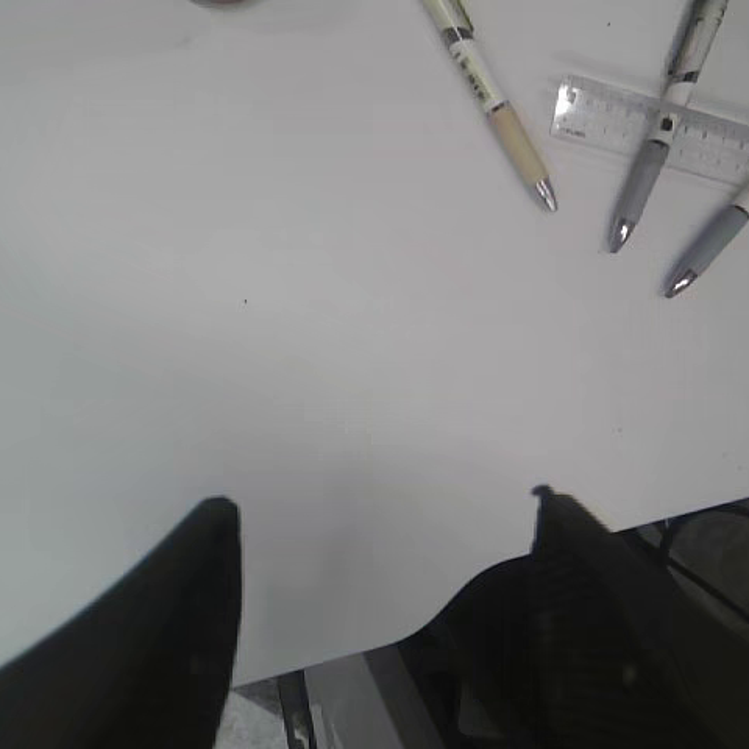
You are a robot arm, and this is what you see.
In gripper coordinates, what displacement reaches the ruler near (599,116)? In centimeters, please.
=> right by 10.3, up by 4.5, forward by 28.4
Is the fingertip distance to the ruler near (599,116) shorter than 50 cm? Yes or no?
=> yes
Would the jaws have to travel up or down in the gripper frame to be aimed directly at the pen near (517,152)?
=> up
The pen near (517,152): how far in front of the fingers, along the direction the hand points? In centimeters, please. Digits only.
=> 26.4
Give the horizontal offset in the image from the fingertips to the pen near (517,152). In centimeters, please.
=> right by 6.2
